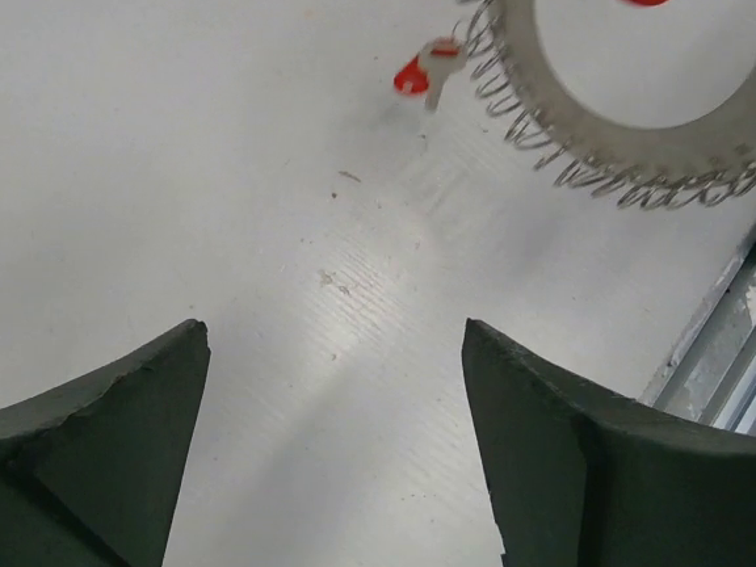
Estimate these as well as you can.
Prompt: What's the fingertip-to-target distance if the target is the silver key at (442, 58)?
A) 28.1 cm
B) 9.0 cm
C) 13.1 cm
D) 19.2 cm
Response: D)

